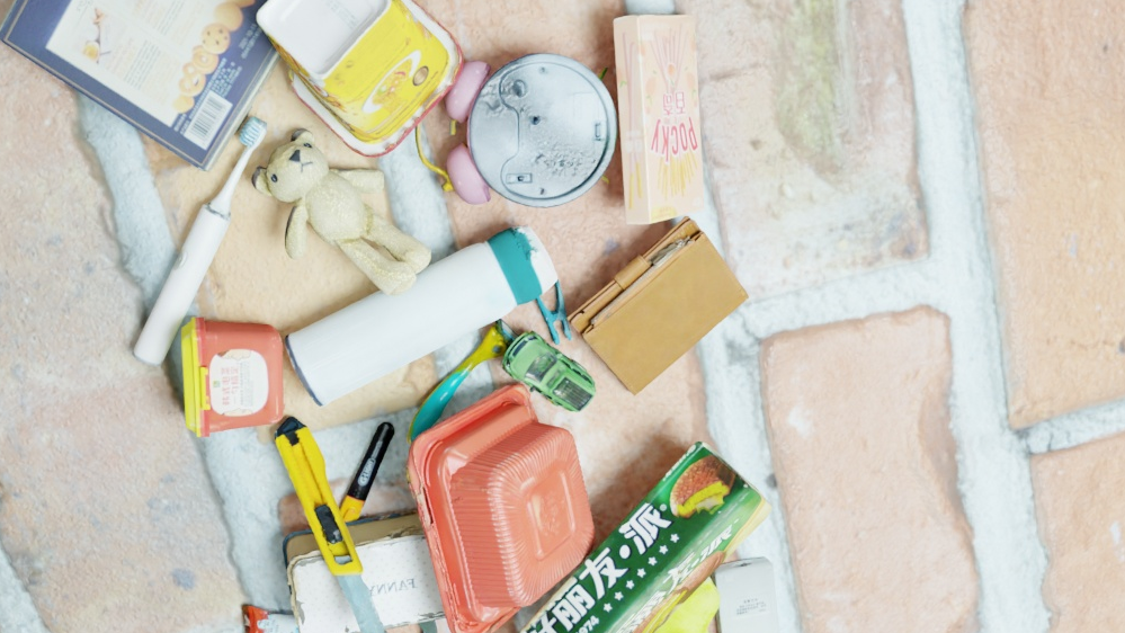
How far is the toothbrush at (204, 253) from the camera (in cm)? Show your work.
Edges: (260, 118), (145, 362)
Real size across the line of sight ≈ 22.0 cm
Size in pixels = √((260 - 145)² + (362 - 118)²) = 270 px
Focal length ≈ 1030 px
Distance from the camera = focal length × real size / size in pixels = 1030 × 22.0 / 270 = 83.9 cm
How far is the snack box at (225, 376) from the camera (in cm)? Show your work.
Edges: (204, 318), (204, 436)
Real size across the line of sight ≈ 9.7 cm
Size in pixels = 436 - 318 = 118 px
Distance from the camera = focal length × real size / size in pixels = 1030 × 9.7 / 118 = 84.7 cm
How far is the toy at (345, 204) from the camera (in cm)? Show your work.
Edges: (256, 167), (429, 263)
Real size across the line of sight ≈ 15.7 cm
Size in pixels = √((429 - 256)² + (263 - 167)²) = 198 px
Distance from the camera = focal length × real size / size in pixels = 1030 × 15.7 / 198 = 81.7 cm
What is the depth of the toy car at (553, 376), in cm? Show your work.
Edges: (508, 345), (592, 398)
Real size across the line of sight ≈ 8.5 cm
Size in pixels = √((592 - 508)² + (398 - 345)²) = 99 px
Distance from the camera = focal length × real size / size in pixels = 1030 × 8.5 / 99 = 88.4 cm
